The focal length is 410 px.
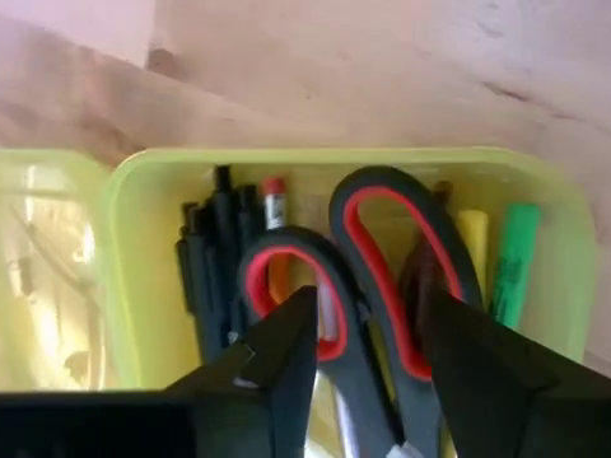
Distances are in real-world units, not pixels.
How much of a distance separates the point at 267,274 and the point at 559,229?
94 millimetres

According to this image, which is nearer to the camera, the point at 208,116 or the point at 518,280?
the point at 518,280

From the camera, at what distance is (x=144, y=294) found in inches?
6.59

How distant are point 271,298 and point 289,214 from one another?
3.1cm

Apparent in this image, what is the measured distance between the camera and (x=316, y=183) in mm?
145

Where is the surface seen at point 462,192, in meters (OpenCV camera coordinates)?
(0.050, -0.011, 0.127)

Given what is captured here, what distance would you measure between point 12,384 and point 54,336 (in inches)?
2.21

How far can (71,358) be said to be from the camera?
22.4cm

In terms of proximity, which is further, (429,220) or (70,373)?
(70,373)

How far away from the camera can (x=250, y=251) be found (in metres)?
0.14

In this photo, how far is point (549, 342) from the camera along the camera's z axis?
0.13m

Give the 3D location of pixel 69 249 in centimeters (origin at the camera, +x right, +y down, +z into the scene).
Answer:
(-11.2, 1.0, 20.3)

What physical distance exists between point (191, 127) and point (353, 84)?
65 millimetres

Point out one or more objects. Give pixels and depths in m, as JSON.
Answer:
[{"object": "yellow pen", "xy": [472, 242], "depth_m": 0.118}, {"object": "red-handled scissors", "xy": [362, 248], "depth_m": 0.121}, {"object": "green marker", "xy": [513, 255], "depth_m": 0.118}]

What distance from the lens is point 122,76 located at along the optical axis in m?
0.17

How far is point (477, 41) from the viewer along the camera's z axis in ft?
0.38

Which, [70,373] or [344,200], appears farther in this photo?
[70,373]

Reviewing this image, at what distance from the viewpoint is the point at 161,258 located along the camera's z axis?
0.551 feet
